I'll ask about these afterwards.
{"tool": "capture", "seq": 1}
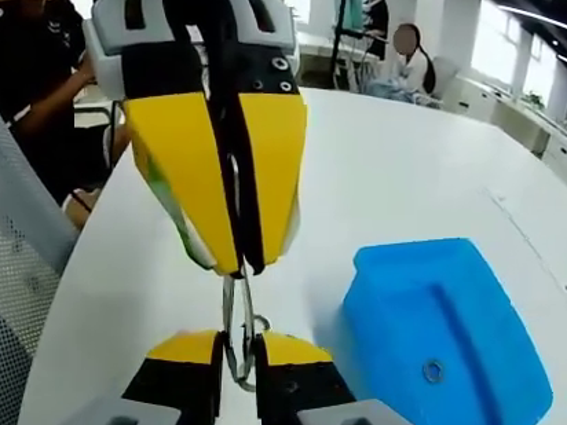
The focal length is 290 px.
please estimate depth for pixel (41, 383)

That's 114 millimetres.

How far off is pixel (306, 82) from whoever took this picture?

It's roughly 2314 millimetres from the lens.

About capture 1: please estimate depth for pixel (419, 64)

It's about 1889 millimetres away.

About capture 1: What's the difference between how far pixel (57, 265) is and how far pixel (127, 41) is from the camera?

By about 141 millimetres.

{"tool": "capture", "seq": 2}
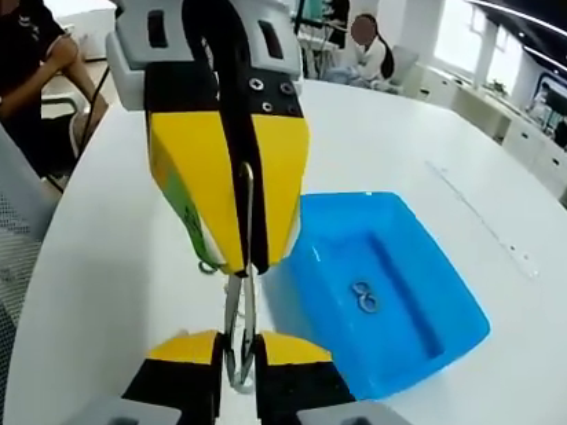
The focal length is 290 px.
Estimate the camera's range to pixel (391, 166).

It's 445 millimetres away.

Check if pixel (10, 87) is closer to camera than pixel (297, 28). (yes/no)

yes

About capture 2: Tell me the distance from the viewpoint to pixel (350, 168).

Maybe 412 millimetres.

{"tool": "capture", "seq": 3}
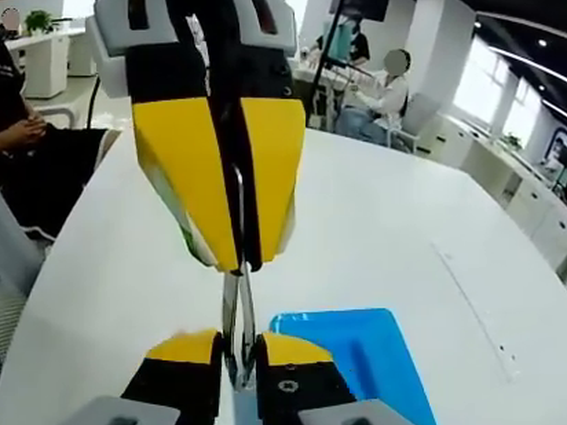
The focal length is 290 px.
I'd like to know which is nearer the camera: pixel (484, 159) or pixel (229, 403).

Pixel (229, 403) is nearer the lens.

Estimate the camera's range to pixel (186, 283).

Pixel (186, 283) sits about 275 millimetres away.

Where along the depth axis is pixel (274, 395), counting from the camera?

Roughly 67 millimetres.

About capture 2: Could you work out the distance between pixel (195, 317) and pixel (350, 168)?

It's about 303 millimetres.

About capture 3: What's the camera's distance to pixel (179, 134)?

Somewhere near 69 millimetres.

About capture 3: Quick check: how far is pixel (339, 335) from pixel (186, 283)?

Around 158 millimetres.

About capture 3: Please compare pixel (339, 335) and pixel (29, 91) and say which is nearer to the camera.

The nearer one is pixel (339, 335).

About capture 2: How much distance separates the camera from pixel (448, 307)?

Its depth is about 207 millimetres.

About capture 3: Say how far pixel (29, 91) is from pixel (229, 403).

That's roughly 3655 millimetres.

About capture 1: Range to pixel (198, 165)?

It's 66 millimetres away.

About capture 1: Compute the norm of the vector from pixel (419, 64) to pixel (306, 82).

Roughly 981 millimetres in a straight line.

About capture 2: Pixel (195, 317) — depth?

That's 194 millimetres.

